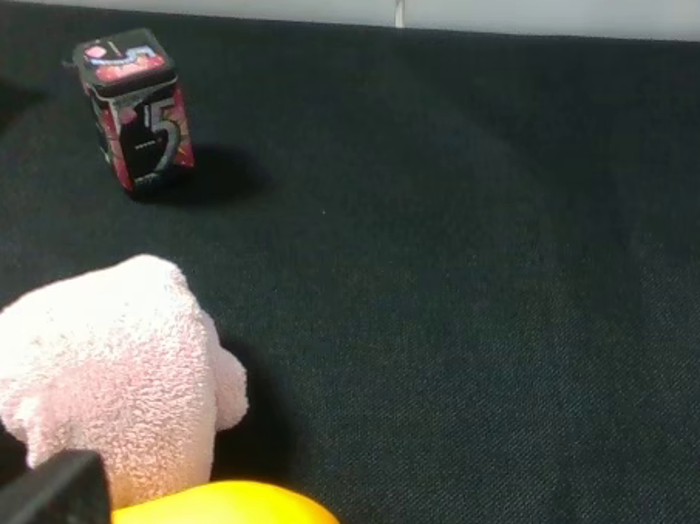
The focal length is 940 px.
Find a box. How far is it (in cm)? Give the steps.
Location: (127, 74)
Edges: (115, 35), (162, 184)
Size in the image = sqrt((162 - 115)^2 + (184 - 35)^2) = 156 px
True size: about 8.3 cm
Distance from the camera = focal length * true size / size in the image = 940 * 8.3 / 156 = 50.0 cm
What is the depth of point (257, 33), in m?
0.641
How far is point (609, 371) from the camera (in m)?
0.466
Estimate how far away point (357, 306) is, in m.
0.484
